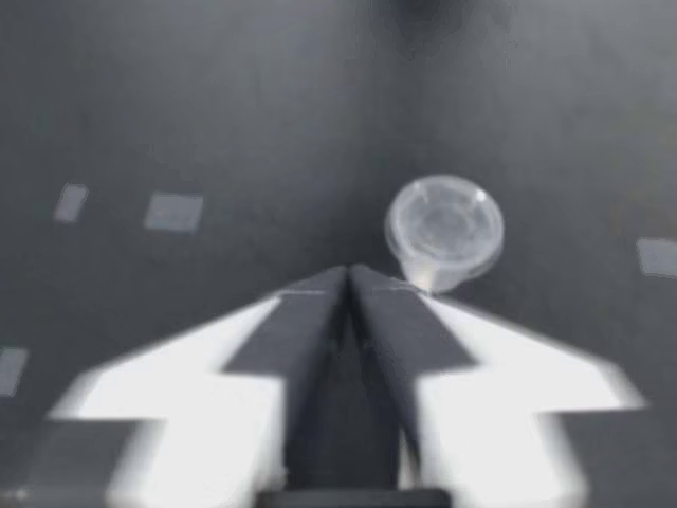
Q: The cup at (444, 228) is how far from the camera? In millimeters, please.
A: The cup at (444, 228) sits about 256 mm away.
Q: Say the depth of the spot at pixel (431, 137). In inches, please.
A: 12.7 in or so.
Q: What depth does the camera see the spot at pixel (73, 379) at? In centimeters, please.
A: Roughly 25.3 cm.
